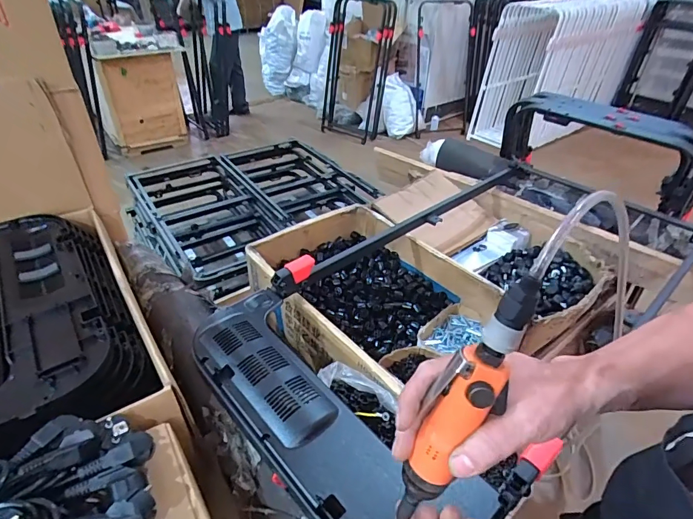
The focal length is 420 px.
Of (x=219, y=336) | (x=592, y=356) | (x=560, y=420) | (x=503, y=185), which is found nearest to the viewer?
(x=560, y=420)

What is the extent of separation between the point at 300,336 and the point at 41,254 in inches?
19.14

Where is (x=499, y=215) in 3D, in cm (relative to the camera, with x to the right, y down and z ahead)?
(43.1, -12.5, 118.7)

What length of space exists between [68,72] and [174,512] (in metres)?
0.754

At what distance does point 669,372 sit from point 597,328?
0.752 metres

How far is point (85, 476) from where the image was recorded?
1.369ft

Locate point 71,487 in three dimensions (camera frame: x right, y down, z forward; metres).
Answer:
(-0.267, 0.222, 0.409)

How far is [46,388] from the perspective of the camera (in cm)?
51.1

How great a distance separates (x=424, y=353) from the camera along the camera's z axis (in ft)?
2.738

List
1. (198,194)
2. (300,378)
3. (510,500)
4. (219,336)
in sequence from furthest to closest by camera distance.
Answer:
(198,194) → (219,336) → (300,378) → (510,500)

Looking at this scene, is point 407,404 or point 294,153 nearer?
point 407,404

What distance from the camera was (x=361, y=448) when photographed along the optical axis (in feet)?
1.705

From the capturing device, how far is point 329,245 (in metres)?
1.096

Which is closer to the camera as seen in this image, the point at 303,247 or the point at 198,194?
the point at 303,247

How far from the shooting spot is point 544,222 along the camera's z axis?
3.610 feet

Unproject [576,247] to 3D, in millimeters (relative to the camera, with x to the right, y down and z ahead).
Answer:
(571, -31, 1043)

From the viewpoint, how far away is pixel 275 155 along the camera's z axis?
2.760 metres

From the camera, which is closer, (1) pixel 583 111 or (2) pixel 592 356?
(2) pixel 592 356

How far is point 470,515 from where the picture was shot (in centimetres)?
46.5

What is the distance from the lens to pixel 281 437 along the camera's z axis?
51.8 cm

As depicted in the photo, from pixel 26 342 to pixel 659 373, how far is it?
0.725 meters

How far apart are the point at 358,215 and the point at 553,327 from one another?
52.3 cm

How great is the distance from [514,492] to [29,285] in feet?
2.524
